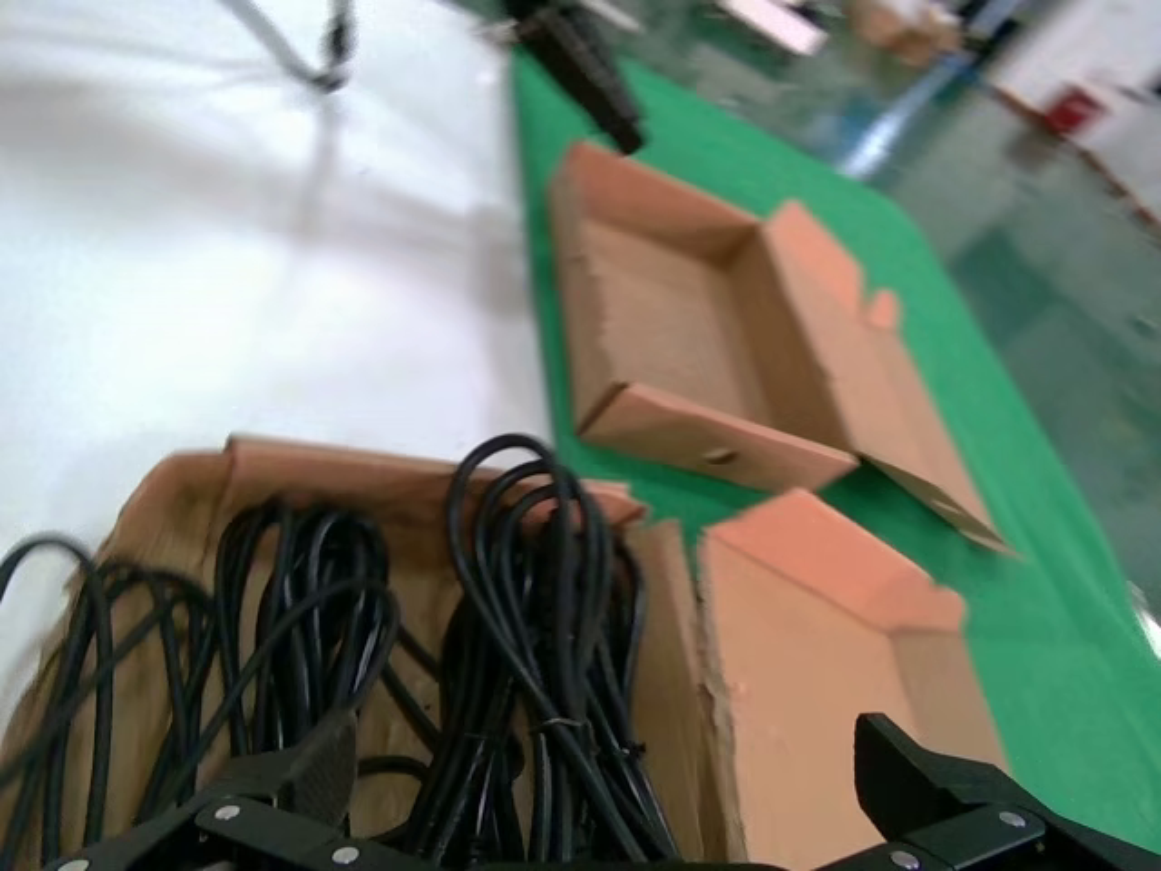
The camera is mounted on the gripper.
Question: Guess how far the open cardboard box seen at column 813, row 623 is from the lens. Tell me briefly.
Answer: About 15.3 in from the camera.

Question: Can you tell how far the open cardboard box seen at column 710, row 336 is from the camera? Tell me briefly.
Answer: It's about 21.6 in away.

